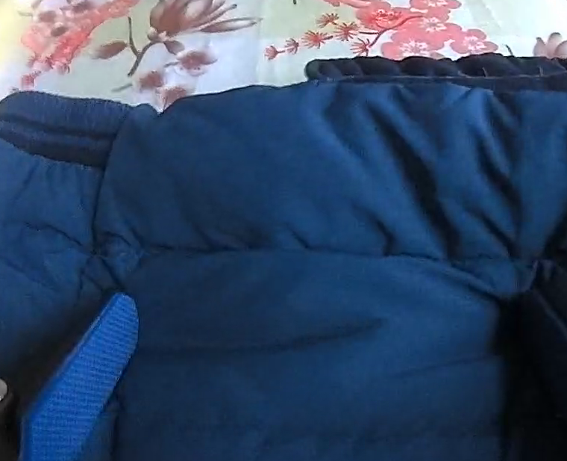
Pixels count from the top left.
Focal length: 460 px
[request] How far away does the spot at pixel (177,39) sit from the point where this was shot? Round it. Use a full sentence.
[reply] In this image, the depth of the spot at pixel (177,39) is roughly 23 centimeters.
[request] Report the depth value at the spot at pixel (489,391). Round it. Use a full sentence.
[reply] The z-distance from the camera to the spot at pixel (489,391) is 10 centimeters.
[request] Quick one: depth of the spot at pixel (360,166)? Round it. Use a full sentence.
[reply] The distance between the lens and the spot at pixel (360,166) is 11 centimeters.
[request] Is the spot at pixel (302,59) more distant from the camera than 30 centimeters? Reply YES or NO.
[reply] NO
